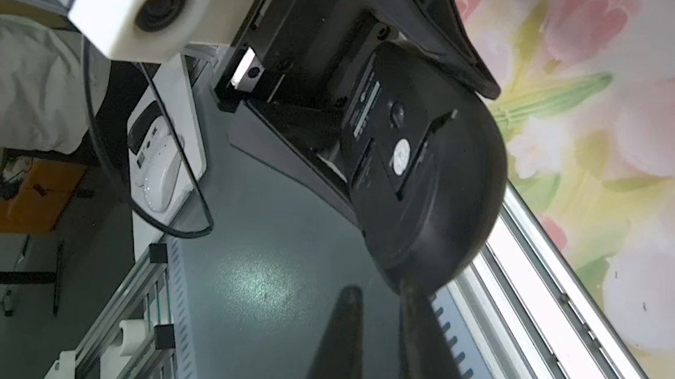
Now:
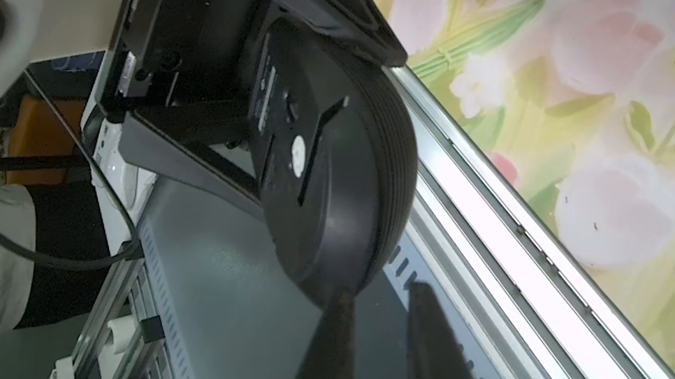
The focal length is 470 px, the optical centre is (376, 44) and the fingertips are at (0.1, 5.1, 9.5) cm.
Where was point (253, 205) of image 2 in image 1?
[341, 202]
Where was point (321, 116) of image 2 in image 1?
[431, 123]
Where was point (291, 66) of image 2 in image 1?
[399, 80]
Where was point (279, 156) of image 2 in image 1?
[376, 158]
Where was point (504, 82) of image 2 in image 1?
[564, 149]
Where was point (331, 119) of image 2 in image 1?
[439, 128]
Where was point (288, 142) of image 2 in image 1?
[389, 145]
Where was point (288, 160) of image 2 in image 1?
[387, 161]
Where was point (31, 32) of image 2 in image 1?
[199, 14]
